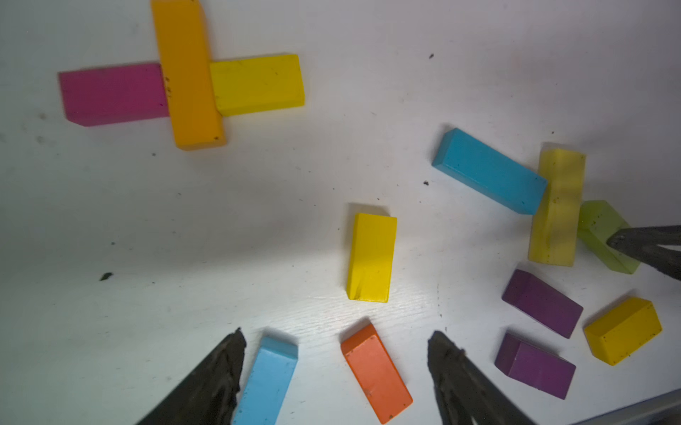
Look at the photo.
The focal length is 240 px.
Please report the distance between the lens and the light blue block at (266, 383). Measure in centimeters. Depth: 16.8cm.
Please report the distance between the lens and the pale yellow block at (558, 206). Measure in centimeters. Depth: 19.5cm.
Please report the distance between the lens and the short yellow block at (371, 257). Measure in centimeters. Depth: 17.5cm.
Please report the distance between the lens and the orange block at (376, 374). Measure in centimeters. Depth: 17.9cm.
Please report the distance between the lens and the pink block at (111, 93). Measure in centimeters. Depth: 15.3cm.
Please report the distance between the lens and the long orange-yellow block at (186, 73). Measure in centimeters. Depth: 15.8cm.
